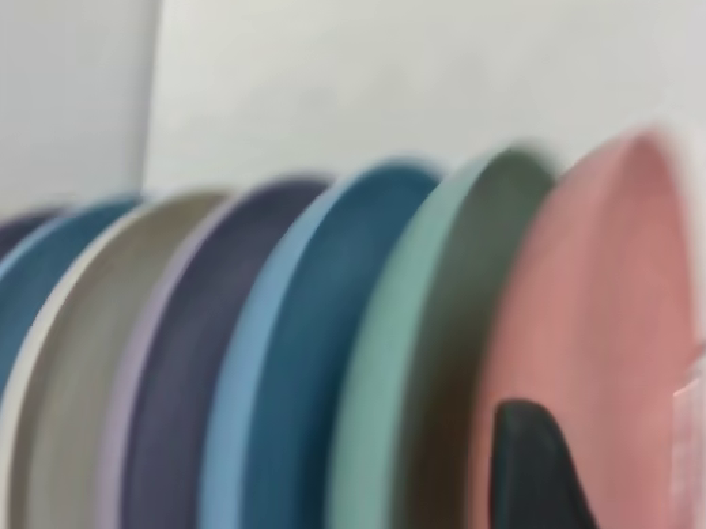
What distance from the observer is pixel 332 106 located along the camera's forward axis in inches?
18.02

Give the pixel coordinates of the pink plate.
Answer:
[608, 329]

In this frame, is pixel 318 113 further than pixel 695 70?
Yes

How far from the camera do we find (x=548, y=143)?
1.268ft

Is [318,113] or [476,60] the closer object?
[476,60]

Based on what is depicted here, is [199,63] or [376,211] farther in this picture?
[199,63]

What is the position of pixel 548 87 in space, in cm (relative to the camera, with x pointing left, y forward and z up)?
(-9.1, 39.0, 8.2)

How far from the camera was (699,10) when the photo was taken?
365 mm

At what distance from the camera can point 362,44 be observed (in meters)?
0.447

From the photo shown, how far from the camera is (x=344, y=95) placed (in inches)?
17.87

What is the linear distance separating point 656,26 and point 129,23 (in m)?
0.362

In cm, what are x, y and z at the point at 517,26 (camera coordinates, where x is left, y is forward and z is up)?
(-7.8, 40.1, 11.4)

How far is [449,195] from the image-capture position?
239 mm

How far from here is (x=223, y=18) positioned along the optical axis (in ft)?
1.643

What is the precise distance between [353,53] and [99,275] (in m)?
0.231

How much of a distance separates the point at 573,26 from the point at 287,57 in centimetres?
16.6

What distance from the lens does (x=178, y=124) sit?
1.696 feet
